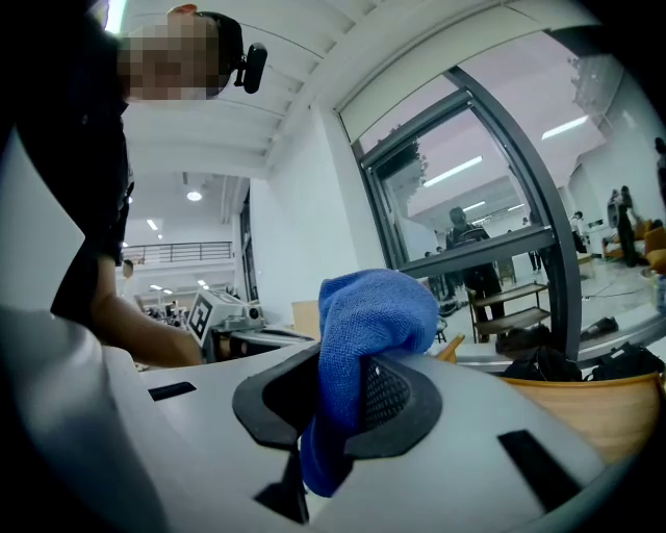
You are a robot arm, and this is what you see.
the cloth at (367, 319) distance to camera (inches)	3
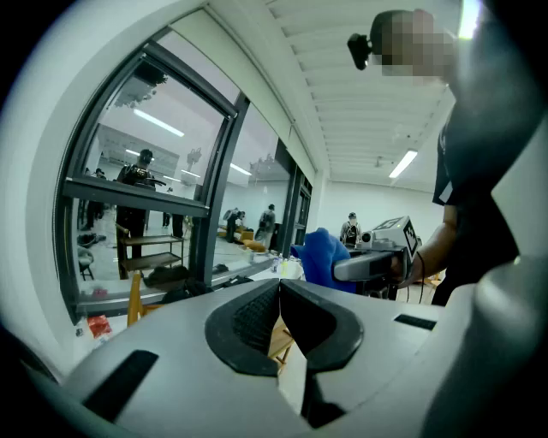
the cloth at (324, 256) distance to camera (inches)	6
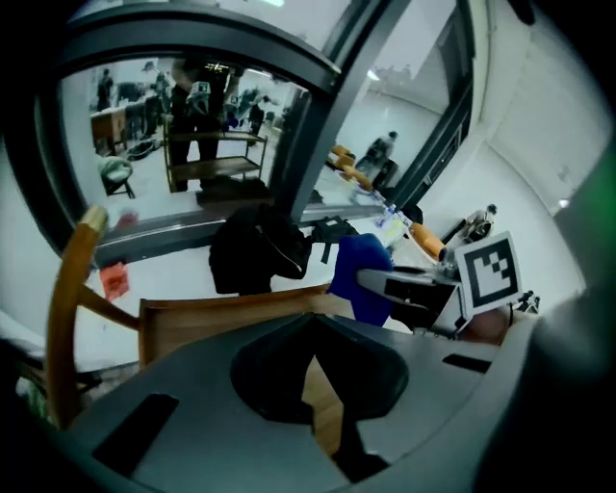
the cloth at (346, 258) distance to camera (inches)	8
